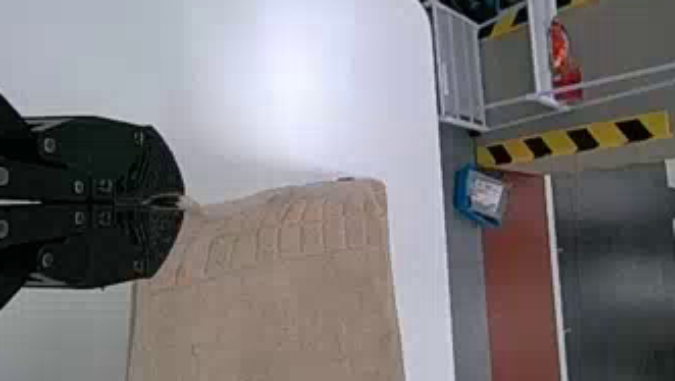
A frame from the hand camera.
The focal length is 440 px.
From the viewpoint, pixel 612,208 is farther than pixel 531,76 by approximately 1.71 meters.
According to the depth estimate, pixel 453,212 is 2.07 meters from the camera.
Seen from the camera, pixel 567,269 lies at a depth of 2.96 meters.
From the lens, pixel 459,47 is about 2.12 meters away.
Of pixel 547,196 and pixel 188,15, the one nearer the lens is pixel 188,15.
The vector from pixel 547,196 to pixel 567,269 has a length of 0.54 meters.
